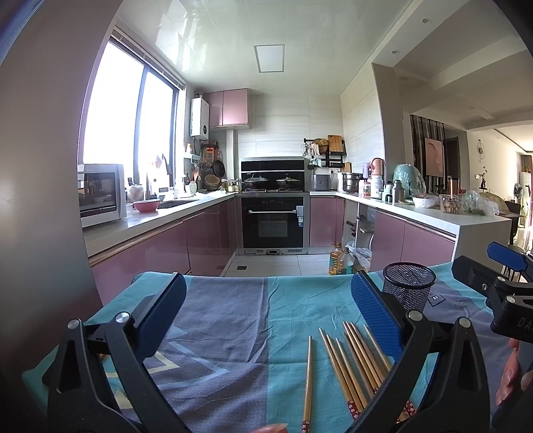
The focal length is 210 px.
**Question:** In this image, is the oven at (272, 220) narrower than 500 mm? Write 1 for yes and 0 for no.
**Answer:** 0

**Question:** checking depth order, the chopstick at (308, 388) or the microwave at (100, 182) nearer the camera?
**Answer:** chopstick

